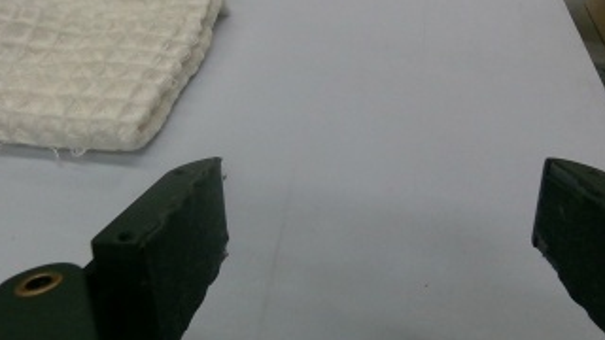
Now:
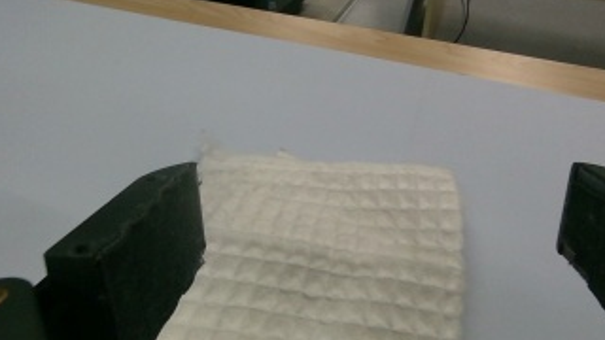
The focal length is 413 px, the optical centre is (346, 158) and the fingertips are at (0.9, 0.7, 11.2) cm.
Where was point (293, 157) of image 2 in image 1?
out of view
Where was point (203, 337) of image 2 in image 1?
out of view
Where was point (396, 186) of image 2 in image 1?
out of view
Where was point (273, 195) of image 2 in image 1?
out of view
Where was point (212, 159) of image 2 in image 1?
out of view
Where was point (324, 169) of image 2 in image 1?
out of view
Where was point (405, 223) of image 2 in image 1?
[155, 5]
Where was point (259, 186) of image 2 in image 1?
out of view
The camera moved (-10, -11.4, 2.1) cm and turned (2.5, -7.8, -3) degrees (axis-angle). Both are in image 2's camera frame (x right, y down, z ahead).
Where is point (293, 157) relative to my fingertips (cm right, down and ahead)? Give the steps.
In image 1: out of view, so can't triangulate
Depth by eye ~ 26.1 cm
Right of the camera = (x - centre x) * depth / focal length = (293 - 346) * 26.1 / 413 = -3.3 cm
Down from the camera = (y - centre y) * depth / focal length = (157 - 158) * 26.1 / 413 = -0.1 cm
Offset = (right, down, depth) - fingertips = (-3.3, -0.1, 26.1) - (0.9, 0.7, 11.2) = (-4.2, -0.8, 14.9) cm
If I closed now, would that point be between the fingertips? no
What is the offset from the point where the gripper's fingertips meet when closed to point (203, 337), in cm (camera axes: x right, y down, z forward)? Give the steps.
In image 1: out of view, so can't triangulate
Depth by eye ~ 18.2 cm
Right of the camera = (x - centre x) * depth / focal length = (203 - 346) * 18.2 / 413 = -6.3 cm
Down from the camera = (y - centre y) * depth / focal length = (337 - 158) * 18.2 / 413 = 7.9 cm
Offset = (right, down, depth) - fingertips = (-6.3, 7.9, 18.2) - (0.9, 0.7, 11.2) = (-7.2, 7.2, 7.0) cm
If I closed now, would that point be between the fingertips? no
